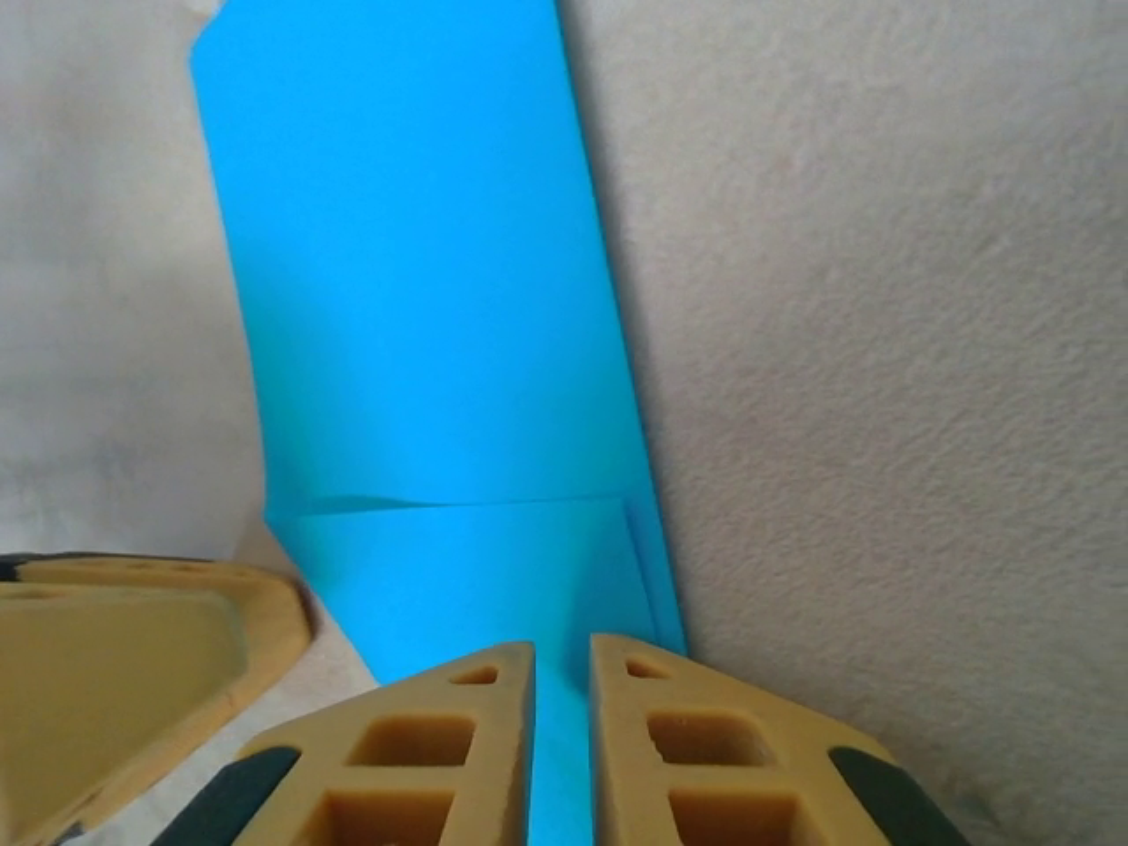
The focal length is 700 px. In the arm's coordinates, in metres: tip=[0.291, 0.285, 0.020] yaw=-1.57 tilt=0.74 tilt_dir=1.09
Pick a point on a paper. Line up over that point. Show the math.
Paper: at (423, 353)
Spot straight below the gripper: (583, 657)
Offset right in the image ≈ -0.032 m
Offset up in the image ≈ 0.041 m
Image right, in the arm's axes = (cos(yaw), sin(yaw)) = (cos(-1.57), sin(-1.57)) = (0.001, -1.000)
Image up, in the arm's axes = (-sin(yaw), cos(yaw)) = (1.000, 0.001)
Move = offset right × image right + offset up × image up = -0.032 × (0.001, -1.000) + 0.041 × (1.000, 0.001) = (0.041, 0.032) m
Goal = tip + move = (0.291, 0.285) + (0.041, 0.032) = (0.332, 0.317) m
Length of the move = √(0.041² + 0.032²) = 0.052 m
Lined up to begin with (within 0.02 m)? 0.052 ≥ 0.02, so no
